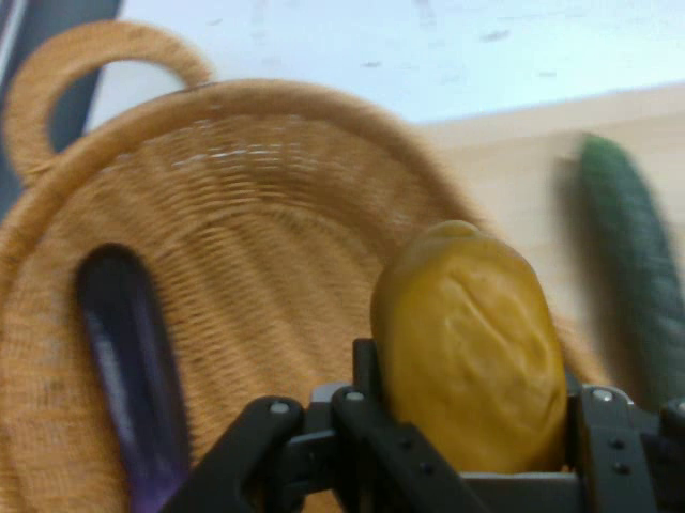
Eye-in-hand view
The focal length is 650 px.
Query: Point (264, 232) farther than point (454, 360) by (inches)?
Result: 9.8 in
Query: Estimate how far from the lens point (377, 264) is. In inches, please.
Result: 14.9 in
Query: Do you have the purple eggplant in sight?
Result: Yes
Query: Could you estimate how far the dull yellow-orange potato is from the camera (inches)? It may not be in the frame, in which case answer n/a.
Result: 5.5 in
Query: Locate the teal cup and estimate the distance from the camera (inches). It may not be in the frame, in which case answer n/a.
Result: n/a
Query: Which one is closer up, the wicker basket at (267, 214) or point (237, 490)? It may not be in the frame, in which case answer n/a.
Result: Point (237, 490)
